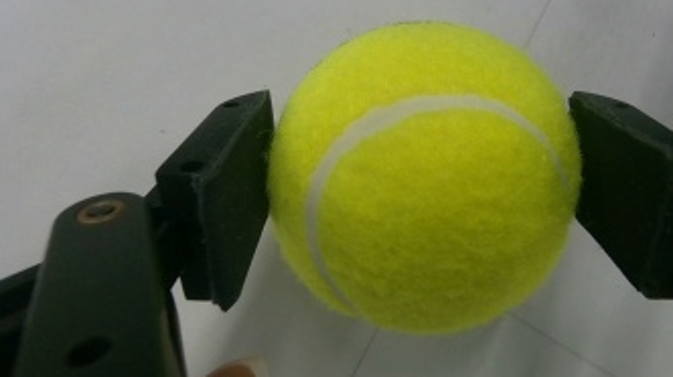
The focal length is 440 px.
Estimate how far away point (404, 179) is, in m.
0.078
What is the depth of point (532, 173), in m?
0.083
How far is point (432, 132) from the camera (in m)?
0.078
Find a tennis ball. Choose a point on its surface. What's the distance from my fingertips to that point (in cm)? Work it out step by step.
Where the fingertips would meet: pixel (410, 141), depth ≈ 10.8 cm
Tennis ball: pixel (424, 155), depth ≈ 7.7 cm
Forward = object depth − fingertip depth = 7.7 − 10.8 = -3.1 cm
Right of the fingertips ≈ 0.1 cm
Down from the fingertips ≈ 0.4 cm
Distance = √(forward² + right² + down²) = √((-3.1)² + 0.1² + 0.4²) = 3.1 cm
